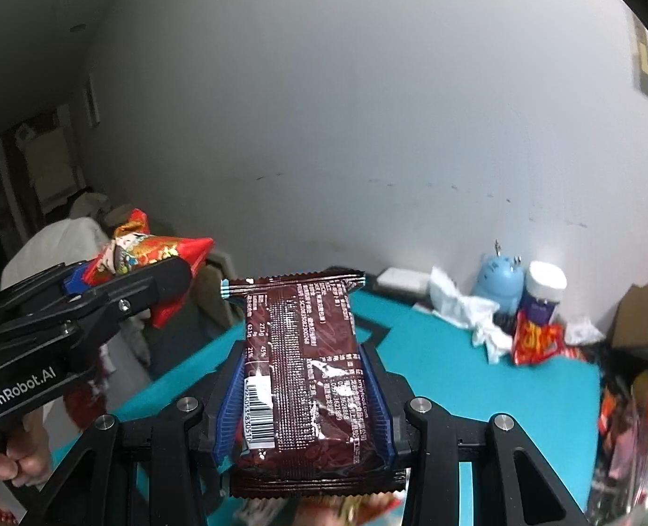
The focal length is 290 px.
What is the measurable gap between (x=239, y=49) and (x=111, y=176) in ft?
5.016

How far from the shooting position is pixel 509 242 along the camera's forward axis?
0.406 m

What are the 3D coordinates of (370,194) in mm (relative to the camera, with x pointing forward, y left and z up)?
(531, -88, 130)

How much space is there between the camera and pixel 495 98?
1.049ft

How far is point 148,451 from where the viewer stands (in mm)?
56

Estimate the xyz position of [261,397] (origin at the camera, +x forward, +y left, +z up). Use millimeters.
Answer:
(90, 21, -46)

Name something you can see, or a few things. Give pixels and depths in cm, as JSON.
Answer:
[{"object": "brown packet", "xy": [306, 374], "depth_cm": 9.6}]

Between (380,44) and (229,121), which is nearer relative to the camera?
(380,44)

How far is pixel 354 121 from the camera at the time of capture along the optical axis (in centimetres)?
47.7

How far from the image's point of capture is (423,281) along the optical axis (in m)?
0.500

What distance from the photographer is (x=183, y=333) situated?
3.683ft

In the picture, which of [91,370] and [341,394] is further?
[341,394]

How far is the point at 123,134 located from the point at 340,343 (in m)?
1.588

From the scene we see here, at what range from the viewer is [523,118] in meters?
0.309

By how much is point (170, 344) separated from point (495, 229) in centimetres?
118.1

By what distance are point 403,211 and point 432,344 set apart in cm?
24.1

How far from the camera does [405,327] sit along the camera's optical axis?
0.433 m

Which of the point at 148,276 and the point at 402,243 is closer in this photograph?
the point at 148,276
